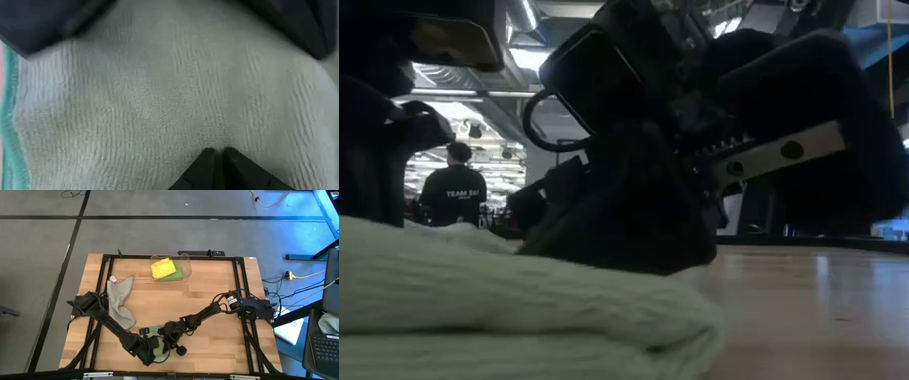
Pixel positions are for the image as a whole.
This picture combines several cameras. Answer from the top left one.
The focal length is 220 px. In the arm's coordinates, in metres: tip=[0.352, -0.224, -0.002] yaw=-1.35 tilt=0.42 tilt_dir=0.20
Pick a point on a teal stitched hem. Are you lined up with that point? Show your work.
Teal stitched hem: pixel (5, 134)
Spot straight below the gripper: (216, 161)
Error right in the image ≈ -0.108 m
Error up in the image ≈ 0.014 m
Image right, in the arm's axes = (cos(yaw), sin(yaw)) = (cos(-1.35), sin(-1.35)) = (0.219, -0.976)
Image up, in the arm's axes = (-sin(yaw), cos(yaw)) = (0.976, 0.219)
Move = error right × image right + error up × image up = -0.108 × (0.219, -0.976) + 0.014 × (0.976, 0.219) = (-0.010, 0.108) m
New position = tip + move = (0.352, -0.224) + (-0.010, 0.108) = (0.342, -0.116) m
Distance to move = √((-0.010)² + 0.108²) = 0.108 m
Lined up (within 0.02 m)? 0.108 ≥ 0.02, so no
